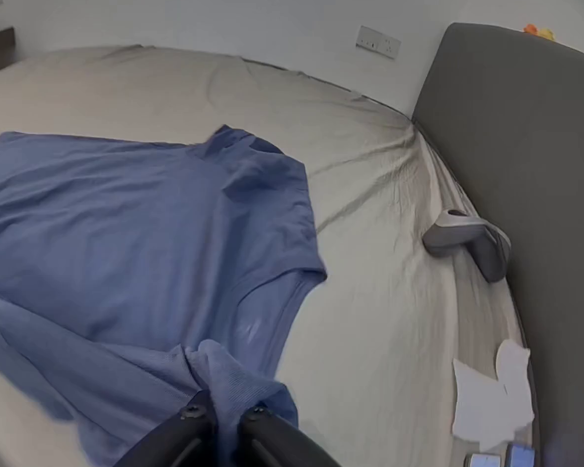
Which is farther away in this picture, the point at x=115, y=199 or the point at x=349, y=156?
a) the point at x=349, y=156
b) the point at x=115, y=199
a
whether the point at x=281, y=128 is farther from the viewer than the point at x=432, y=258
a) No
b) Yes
b
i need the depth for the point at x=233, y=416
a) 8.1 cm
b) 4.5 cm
a
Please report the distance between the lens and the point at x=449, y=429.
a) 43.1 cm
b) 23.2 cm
b
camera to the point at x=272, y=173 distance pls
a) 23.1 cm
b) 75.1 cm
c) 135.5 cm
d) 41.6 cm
d
